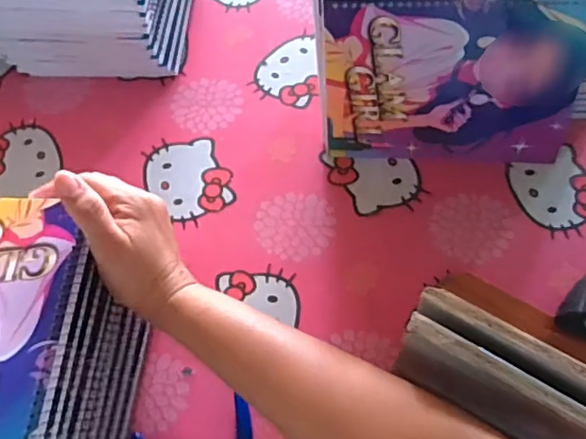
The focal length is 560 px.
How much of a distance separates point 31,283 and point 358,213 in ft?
0.82

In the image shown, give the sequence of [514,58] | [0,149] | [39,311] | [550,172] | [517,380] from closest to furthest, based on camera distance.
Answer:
[517,380], [39,311], [514,58], [550,172], [0,149]

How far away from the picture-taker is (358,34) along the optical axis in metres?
0.41

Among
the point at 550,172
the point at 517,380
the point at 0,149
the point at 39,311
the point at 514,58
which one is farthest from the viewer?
the point at 0,149

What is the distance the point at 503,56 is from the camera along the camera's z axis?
41.2 centimetres

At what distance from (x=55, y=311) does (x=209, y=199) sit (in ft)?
0.59

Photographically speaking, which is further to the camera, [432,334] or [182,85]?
[182,85]

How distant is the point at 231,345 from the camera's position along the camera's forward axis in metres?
0.35

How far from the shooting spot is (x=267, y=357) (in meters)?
0.34

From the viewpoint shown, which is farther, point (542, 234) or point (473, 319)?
point (542, 234)

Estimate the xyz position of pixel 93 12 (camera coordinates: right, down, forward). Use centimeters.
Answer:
(-16.6, -17.3, 49.1)

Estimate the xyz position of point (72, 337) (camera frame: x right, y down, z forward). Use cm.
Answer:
(-13.5, 7.3, 35.6)

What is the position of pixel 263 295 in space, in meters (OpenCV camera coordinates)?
(-0.023, 0.061, 0.454)

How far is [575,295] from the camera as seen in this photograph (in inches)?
15.91

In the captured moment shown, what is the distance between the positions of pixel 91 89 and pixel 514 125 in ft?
1.30

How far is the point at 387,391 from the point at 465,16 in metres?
0.26

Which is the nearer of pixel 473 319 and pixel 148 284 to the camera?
pixel 473 319

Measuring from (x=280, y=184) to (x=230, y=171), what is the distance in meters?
0.05

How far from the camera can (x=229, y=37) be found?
1.877ft

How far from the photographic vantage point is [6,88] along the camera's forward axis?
0.57 m

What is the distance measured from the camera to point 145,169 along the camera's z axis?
51.6cm

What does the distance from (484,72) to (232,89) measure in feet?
0.78

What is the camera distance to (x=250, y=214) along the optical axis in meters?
0.49
